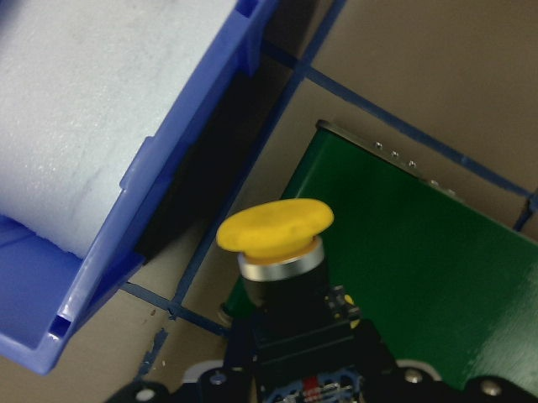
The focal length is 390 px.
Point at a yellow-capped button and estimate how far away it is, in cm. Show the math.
Pixel: (273, 230)
Edge pixels: (217, 242), (333, 218)
Size in the image = sqrt((333 - 217)^2 + (242 - 218)^2) = 118 px
True size: about 4.4 cm
Depth = focal length * true size / size in the image = 390 * 4.4 / 118 = 14.5 cm
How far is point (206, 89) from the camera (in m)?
0.202
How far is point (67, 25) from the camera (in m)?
0.281
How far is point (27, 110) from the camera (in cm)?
28.3
